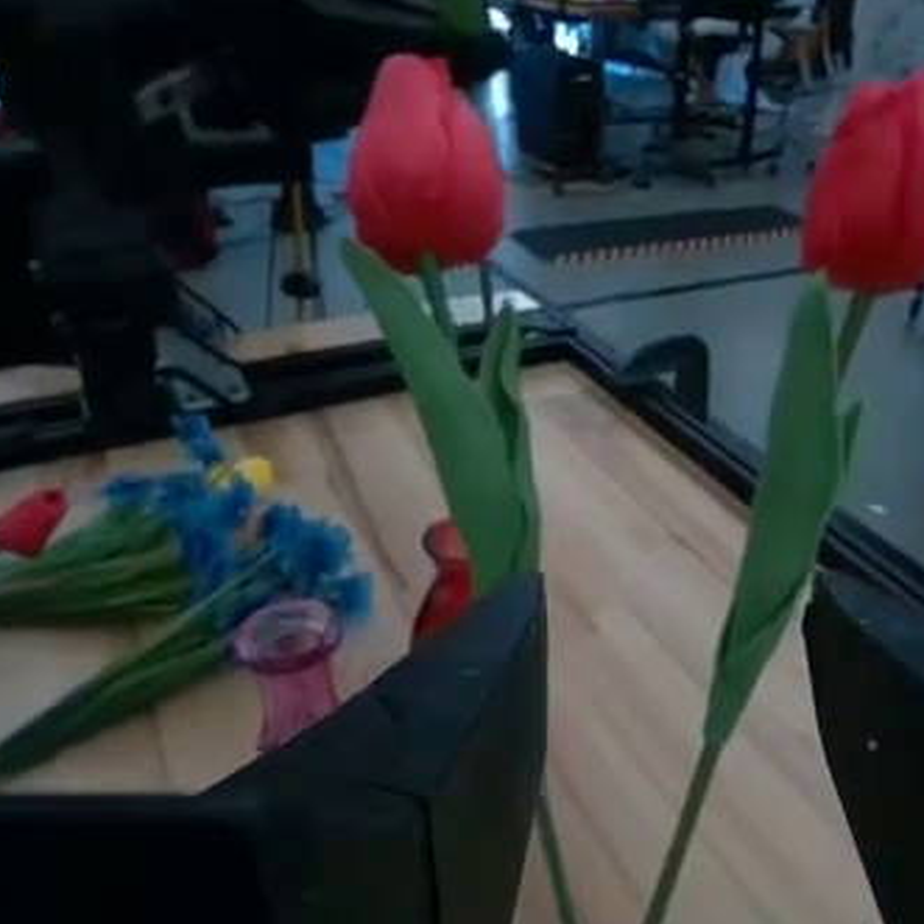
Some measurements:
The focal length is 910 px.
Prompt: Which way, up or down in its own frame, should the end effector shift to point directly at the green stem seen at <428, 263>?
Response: You'd move up.

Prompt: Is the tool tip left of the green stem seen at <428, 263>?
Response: no

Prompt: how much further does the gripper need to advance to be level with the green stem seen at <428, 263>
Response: Roughly 90 millimeters ahead of the tips.

